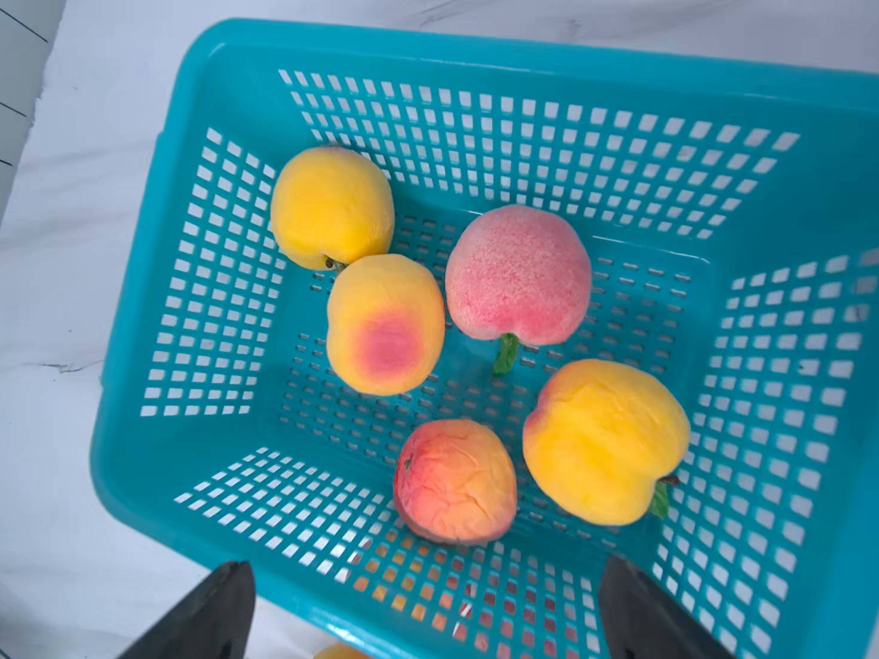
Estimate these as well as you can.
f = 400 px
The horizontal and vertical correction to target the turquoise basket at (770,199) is sixteen centimetres to the right and seven centimetres up.
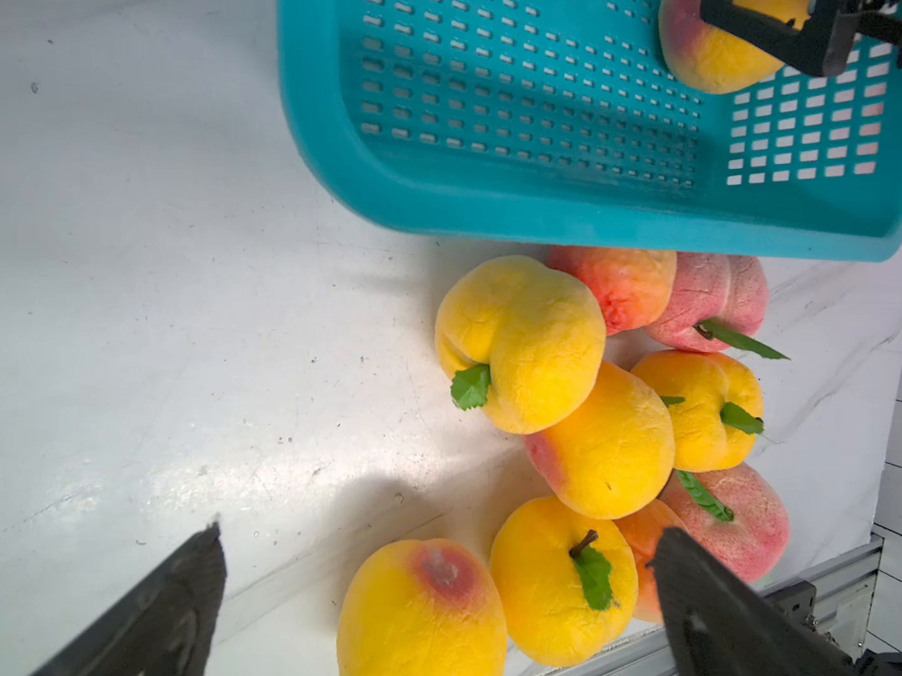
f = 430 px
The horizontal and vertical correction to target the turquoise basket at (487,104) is three centimetres to the right and seven centimetres up.
